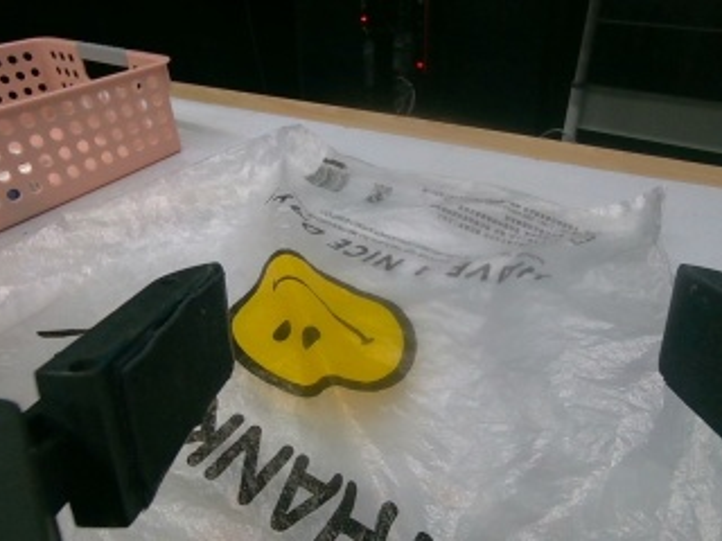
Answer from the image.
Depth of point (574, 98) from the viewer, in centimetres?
It's roughly 152 centimetres from the lens.
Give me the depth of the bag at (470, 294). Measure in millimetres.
The camera is 273 millimetres from the bag at (470, 294).
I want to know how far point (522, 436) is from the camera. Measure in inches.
Looks like 8 inches.
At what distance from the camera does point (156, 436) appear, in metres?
Close to 0.07 metres.
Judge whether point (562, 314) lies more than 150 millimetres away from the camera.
yes
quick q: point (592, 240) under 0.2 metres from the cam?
no
